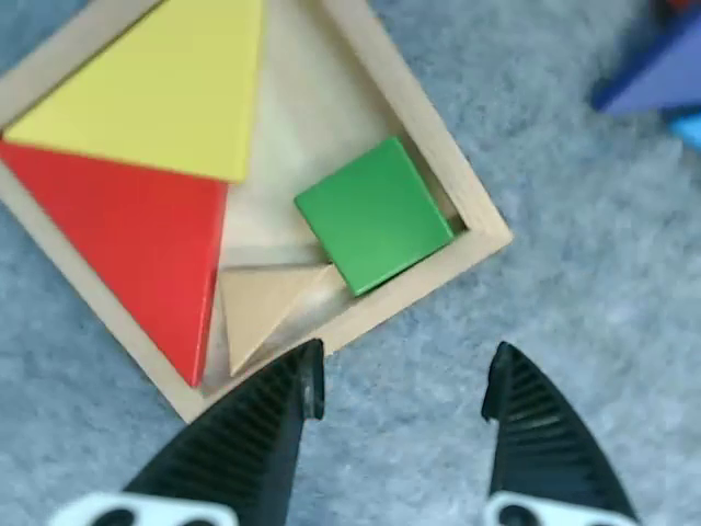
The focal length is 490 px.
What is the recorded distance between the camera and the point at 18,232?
0.516ft

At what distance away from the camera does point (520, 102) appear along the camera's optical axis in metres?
0.15

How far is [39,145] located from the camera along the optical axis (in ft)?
0.47

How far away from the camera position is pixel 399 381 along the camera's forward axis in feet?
0.55

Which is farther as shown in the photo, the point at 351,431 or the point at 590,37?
the point at 351,431

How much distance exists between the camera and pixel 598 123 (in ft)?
0.49

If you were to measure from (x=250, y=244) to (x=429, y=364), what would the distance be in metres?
0.07

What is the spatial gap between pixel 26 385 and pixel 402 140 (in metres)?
0.15

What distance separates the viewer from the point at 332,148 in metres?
0.15

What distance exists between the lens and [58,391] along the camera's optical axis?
0.558ft

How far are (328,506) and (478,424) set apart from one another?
0.06m

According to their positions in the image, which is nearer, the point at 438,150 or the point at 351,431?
the point at 438,150

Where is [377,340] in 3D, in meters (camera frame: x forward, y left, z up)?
(0.166, -0.005, -0.026)

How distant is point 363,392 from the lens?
0.17 meters

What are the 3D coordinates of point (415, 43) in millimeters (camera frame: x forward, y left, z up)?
(145, -16, 64)

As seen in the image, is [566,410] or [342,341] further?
[342,341]

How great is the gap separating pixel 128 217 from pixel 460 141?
10.2 centimetres
